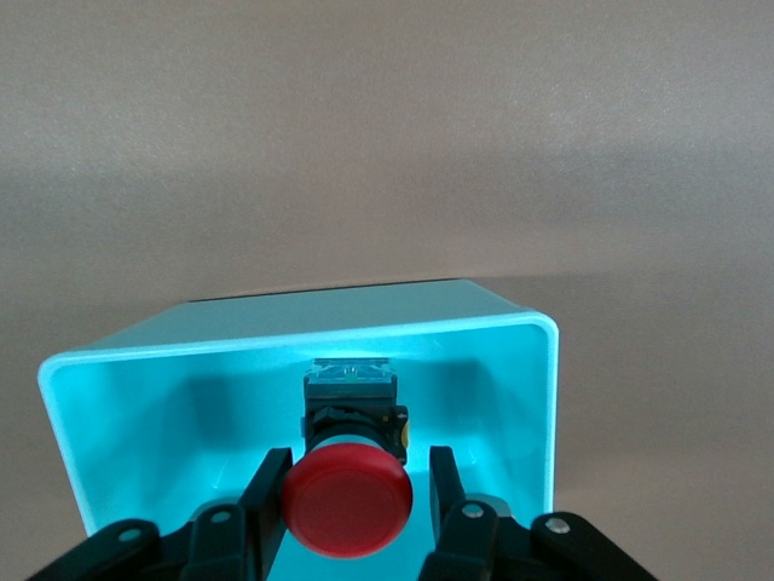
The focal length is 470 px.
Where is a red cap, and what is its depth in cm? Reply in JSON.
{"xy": [347, 496], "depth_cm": 13.1}
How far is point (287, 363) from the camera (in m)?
0.204
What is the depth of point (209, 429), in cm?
21.0
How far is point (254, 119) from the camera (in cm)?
17.7
